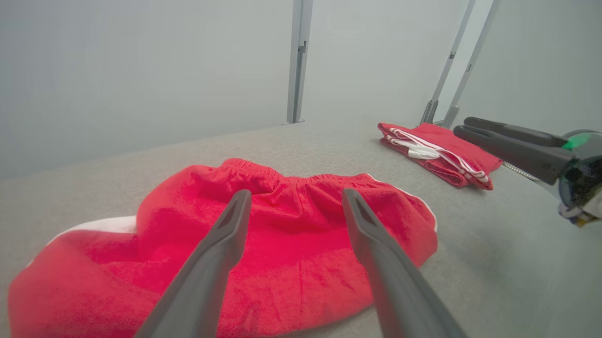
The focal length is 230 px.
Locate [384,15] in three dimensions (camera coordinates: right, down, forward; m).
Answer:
(0.309, -0.548, 0.856)

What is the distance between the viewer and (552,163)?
0.546 feet

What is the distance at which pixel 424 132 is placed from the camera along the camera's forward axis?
19.05 inches

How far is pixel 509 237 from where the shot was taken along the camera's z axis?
0.945ft

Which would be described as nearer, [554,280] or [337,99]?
[554,280]

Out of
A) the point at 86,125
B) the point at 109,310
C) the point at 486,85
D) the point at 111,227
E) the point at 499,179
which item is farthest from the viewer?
the point at 486,85

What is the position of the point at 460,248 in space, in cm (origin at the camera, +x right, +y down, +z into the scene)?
(17.9, 9.5, 25.9)

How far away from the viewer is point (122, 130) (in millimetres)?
585

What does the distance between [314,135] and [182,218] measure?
0.302 metres

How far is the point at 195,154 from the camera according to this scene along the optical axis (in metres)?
0.356

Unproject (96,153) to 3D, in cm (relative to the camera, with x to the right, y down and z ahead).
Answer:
(-50.9, -2.6, 57.2)

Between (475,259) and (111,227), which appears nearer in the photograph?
(111,227)

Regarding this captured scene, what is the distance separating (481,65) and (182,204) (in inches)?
56.93

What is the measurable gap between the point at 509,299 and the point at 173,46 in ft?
2.439

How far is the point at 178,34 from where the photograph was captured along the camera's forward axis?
551 millimetres

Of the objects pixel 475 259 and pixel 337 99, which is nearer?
pixel 475 259

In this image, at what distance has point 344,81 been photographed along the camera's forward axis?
925mm

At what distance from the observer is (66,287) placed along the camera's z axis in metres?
0.119

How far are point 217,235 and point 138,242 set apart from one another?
0.506 feet

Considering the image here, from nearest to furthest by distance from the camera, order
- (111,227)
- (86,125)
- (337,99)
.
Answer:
(111,227)
(86,125)
(337,99)

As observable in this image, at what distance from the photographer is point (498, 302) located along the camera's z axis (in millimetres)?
219

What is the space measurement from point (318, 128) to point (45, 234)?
422mm

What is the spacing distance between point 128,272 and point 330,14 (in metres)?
0.835
